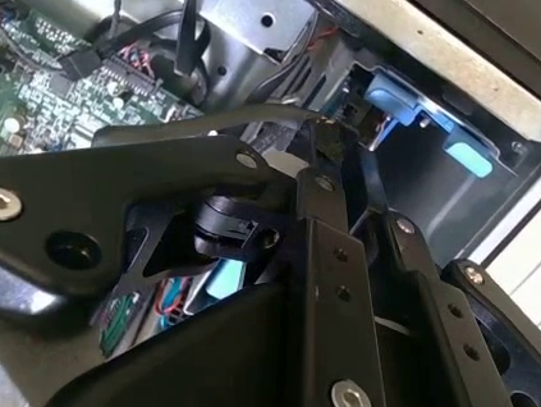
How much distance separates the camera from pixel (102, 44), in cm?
Depth: 26.8 centimeters.

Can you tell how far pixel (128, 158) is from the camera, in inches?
The depth is 3.6 inches.

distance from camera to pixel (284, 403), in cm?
6.7 centimeters from the camera.

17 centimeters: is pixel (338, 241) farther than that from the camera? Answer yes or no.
no

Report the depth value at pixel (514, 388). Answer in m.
About 0.097 meters.

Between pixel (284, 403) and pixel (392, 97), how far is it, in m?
Estimated: 0.105 meters.

